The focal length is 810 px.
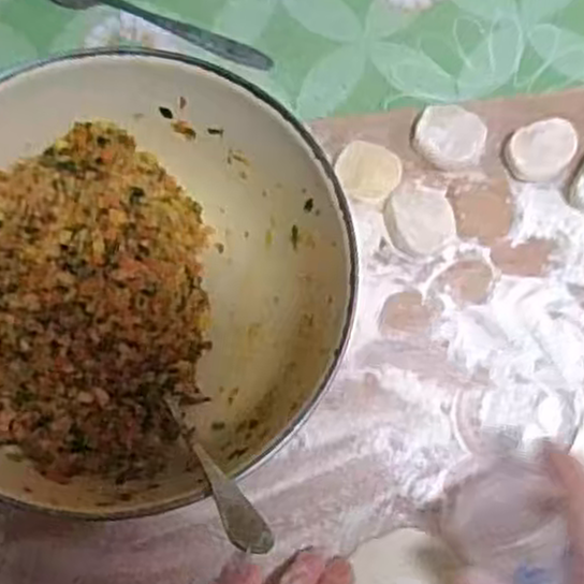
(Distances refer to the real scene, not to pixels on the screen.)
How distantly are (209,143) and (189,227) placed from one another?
0.05 m

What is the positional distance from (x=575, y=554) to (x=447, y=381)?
0.12 m

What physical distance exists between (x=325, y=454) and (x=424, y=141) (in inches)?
6.97

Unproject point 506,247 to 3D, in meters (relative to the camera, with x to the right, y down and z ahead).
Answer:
(0.114, -0.023, 0.437)

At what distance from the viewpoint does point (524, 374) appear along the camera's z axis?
0.42 metres

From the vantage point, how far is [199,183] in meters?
0.42

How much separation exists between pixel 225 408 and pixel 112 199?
0.382 feet

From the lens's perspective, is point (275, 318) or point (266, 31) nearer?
point (275, 318)

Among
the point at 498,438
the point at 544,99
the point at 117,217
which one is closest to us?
the point at 117,217

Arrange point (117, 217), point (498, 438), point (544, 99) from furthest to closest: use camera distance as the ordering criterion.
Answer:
1. point (544, 99)
2. point (498, 438)
3. point (117, 217)

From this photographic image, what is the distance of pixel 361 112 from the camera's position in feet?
1.56

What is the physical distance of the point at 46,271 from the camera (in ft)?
1.17

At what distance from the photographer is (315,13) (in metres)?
0.50

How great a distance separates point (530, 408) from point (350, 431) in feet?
0.30

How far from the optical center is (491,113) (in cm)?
46.3

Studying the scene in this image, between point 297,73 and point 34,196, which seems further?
point 297,73

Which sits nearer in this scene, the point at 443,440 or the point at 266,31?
the point at 443,440

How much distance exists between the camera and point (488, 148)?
454 mm

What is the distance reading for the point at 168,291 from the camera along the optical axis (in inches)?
15.38

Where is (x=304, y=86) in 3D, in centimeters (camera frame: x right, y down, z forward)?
(0.7, -11.9, 48.4)

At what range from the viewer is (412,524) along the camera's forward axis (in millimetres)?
394

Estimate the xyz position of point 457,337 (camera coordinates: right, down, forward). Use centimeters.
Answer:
(8.6, 2.4, 42.1)

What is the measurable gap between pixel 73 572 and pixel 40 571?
0.02 meters
